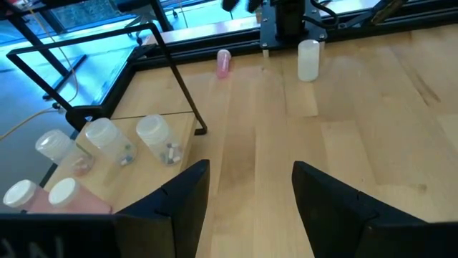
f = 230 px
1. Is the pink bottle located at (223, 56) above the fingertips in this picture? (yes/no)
Yes.
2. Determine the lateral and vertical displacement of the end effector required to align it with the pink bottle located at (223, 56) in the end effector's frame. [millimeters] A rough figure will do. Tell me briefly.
I'd say 27 mm to the left and 36 mm up.
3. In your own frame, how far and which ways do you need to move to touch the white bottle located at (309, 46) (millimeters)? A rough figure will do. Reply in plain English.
Should be 109 mm to the right, 57 mm up and 280 mm forward.
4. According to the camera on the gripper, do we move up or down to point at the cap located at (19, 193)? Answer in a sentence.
Shift down, then it points at the cap located at (19, 193).
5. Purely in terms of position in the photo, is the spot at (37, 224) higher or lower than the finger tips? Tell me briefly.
The spot at (37, 224) is lower in the photo.
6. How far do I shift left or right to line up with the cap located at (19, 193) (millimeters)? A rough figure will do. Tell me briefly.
Around 218 mm to the left.
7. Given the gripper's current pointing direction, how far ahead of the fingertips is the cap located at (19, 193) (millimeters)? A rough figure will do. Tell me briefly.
Something like 93 mm.
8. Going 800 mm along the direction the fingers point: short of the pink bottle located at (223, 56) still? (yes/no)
No
